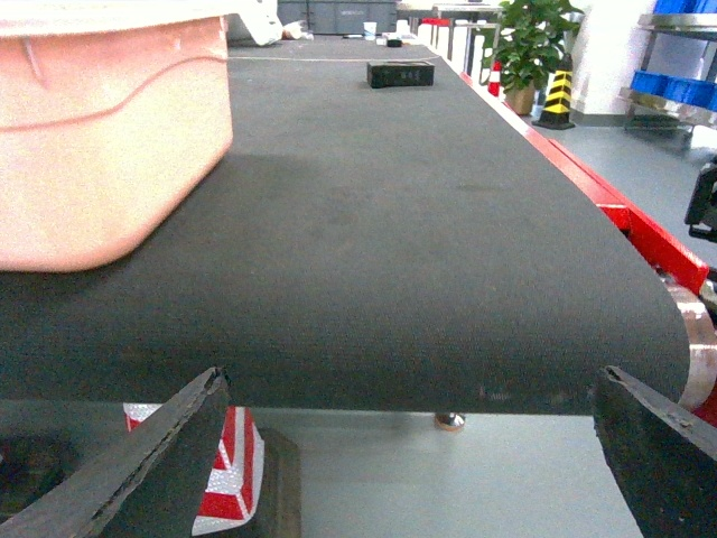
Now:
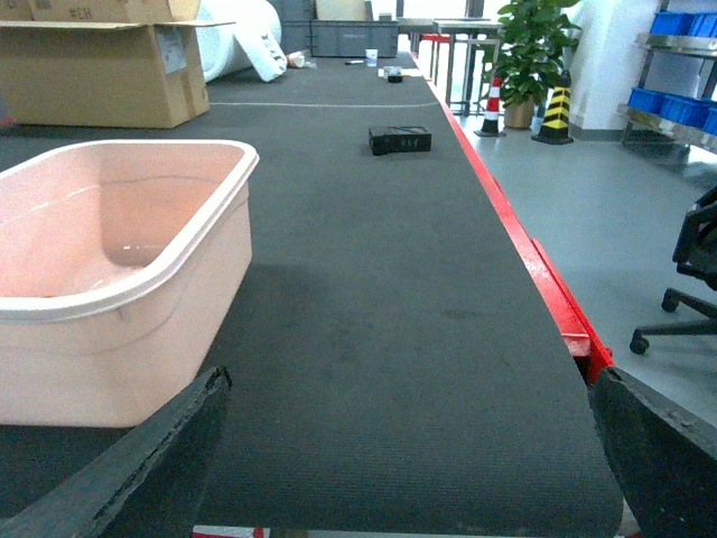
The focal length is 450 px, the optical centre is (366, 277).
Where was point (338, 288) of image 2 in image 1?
[331, 171]
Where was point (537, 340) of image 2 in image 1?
[565, 208]
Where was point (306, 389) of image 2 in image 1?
[289, 244]
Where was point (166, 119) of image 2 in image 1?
hidden
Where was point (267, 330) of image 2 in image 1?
[245, 200]
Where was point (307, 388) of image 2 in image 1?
[290, 244]
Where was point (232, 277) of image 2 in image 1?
[205, 142]
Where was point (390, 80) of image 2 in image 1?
[389, 44]
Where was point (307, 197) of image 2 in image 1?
[299, 113]
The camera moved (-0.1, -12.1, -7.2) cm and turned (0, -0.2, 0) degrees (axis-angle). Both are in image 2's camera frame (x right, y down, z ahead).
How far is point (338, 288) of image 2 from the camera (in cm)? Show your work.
Same point in image 1: (331, 171)
Lens distortion: small
Corrected for the turn = (331, 171) rotated by (0, 0.2, 0) degrees = (333, 171)
Disparity in y = 171 - 288 = -117 px
Pixels from centre = 171 - 277 = -106 px
Depth = (focal length × move down - pixels from centre × move ahead) / disparity = (450 × (-12.1) - (-106) × (-7.2)) / (-117) = (-5445 - 763.2) / (-117) = -6208.2 / (-117) = 53.1 cm
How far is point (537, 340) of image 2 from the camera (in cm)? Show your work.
Same point in image 1: (565, 208)
Lens distortion: small
Corrected for the turn = (565, 208) rotated by (0, 0.2, 0) degrees = (567, 208)
Disparity in y = 208 - 340 = -132 px
Pixels from centre = 208 - 277 = -69 px
Depth = (focal length × move down - pixels from centre × move ahead) / disparity = (450 × (-12.1) - (-69) × (-7.2)) / (-132) = (-5445 - 496.8) / (-132) = -5941.8 / (-132) = 45.0 cm
